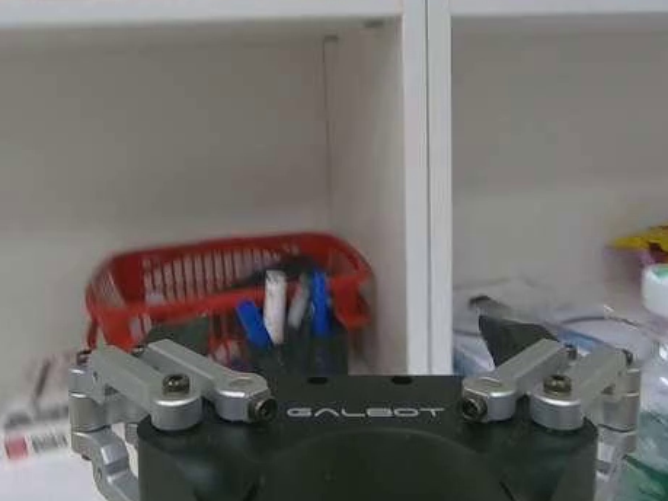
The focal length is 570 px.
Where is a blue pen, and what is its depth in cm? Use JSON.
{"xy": [248, 313], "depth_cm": 38.8}
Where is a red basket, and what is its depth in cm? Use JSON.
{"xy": [144, 289], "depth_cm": 61.3}
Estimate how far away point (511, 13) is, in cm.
42.5
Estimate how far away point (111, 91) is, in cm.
59.0
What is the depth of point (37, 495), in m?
0.411
